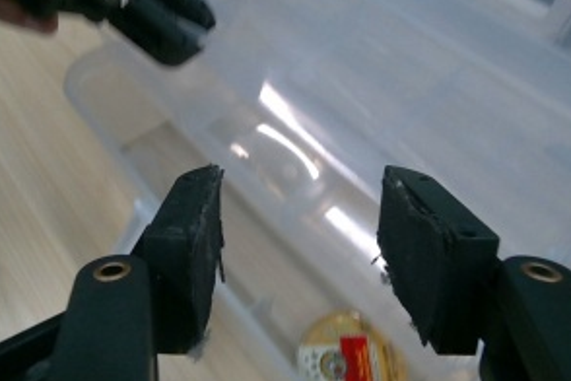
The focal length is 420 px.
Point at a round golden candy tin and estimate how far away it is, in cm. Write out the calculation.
Position in the image: (350, 362)
Opposite edges: (298, 359), (403, 359)
Span in the image = 403 - 298 = 105 px
True span: about 7.0 cm
Depth = focal length * true span / span in the image = 420 * 7.0 / 105 = 28.0 cm
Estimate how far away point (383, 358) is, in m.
0.273
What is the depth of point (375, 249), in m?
0.339
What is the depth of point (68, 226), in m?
0.340
